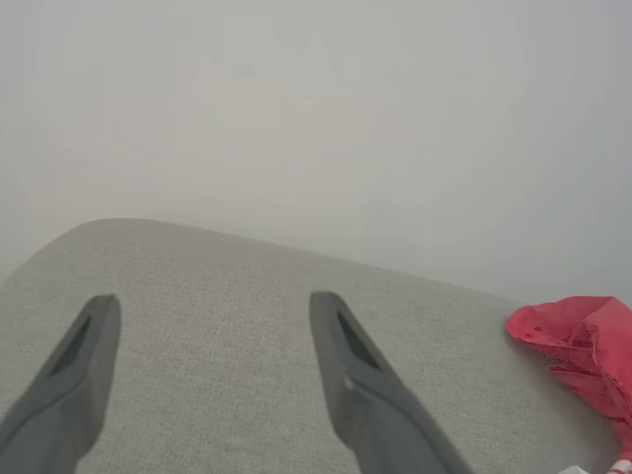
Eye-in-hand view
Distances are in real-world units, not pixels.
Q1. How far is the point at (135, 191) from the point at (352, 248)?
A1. Looks like 322mm.

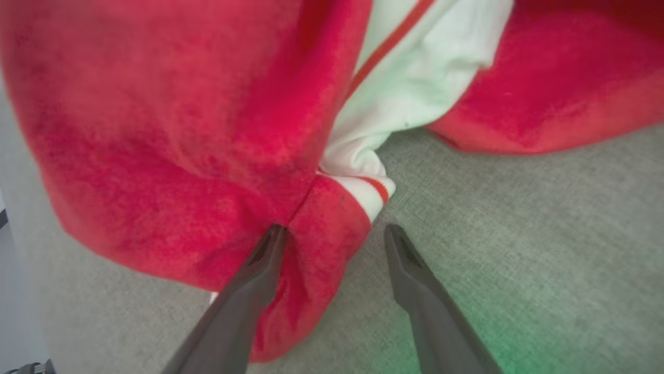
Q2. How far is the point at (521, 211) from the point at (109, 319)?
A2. Looks like 192mm.

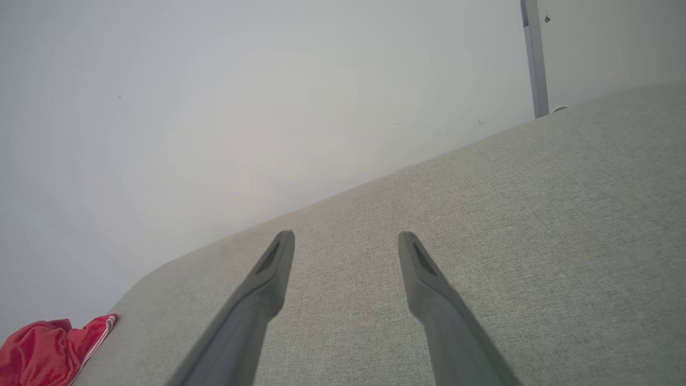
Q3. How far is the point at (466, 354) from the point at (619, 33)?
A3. Looks like 716mm.

